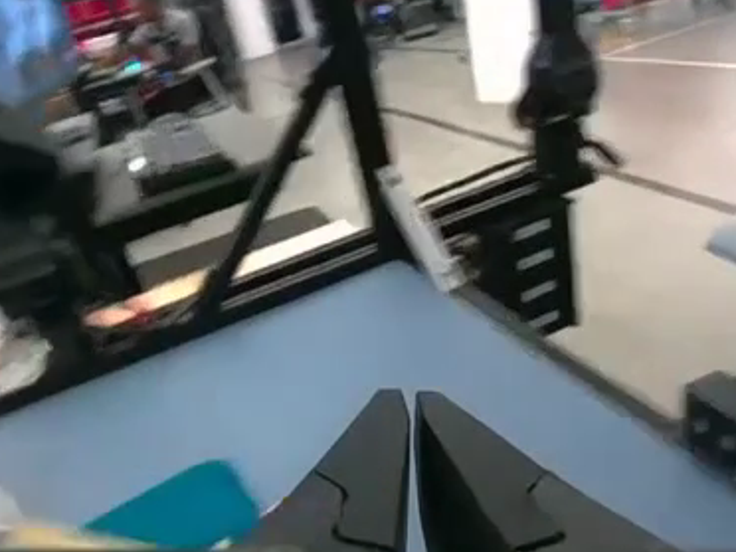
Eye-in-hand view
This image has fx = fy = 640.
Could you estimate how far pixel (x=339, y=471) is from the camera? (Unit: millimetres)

73

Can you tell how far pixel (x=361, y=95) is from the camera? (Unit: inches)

25.9

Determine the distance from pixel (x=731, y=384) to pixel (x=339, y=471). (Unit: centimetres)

33.9

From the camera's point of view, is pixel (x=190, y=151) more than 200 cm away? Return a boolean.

false

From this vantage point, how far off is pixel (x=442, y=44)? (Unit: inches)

219.7

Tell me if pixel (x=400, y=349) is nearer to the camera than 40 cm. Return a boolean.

false

